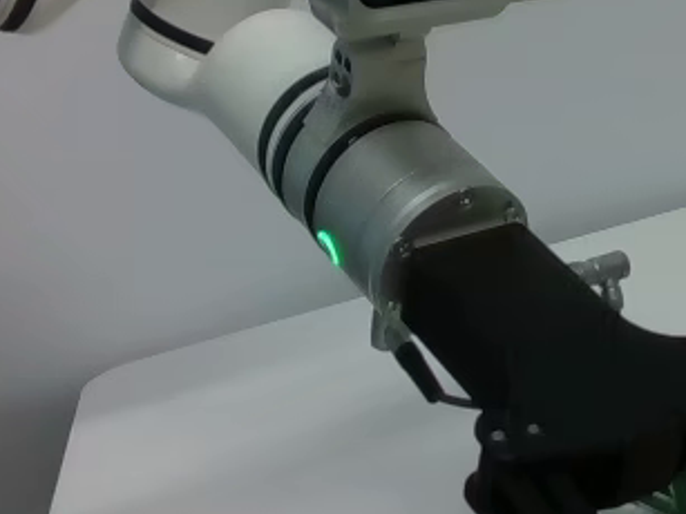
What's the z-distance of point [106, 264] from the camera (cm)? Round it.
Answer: 85 cm
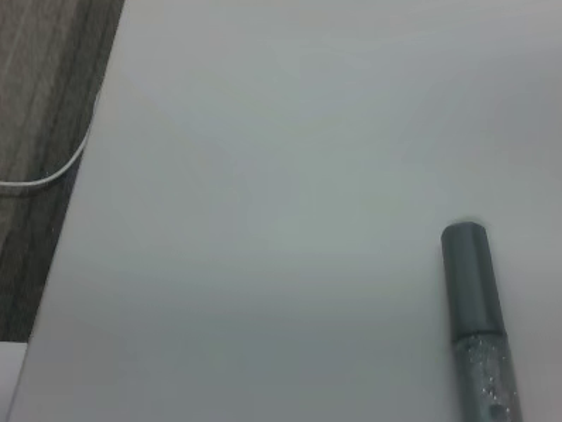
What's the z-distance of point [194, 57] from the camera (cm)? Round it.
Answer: 29 cm
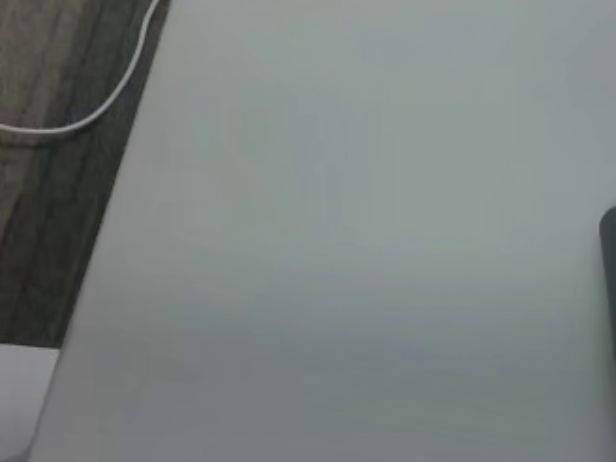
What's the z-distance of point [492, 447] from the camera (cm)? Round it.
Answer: 22 cm
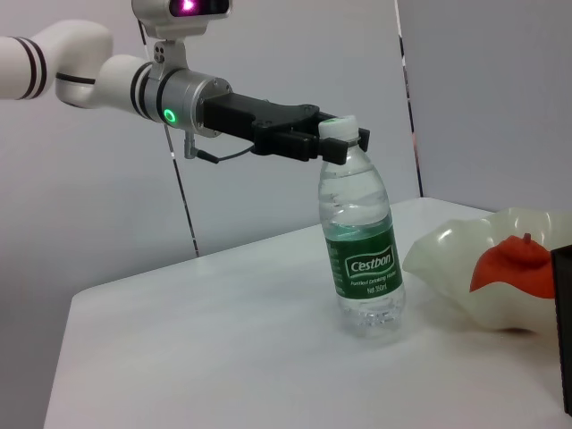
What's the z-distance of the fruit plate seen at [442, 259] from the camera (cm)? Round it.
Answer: 56 cm
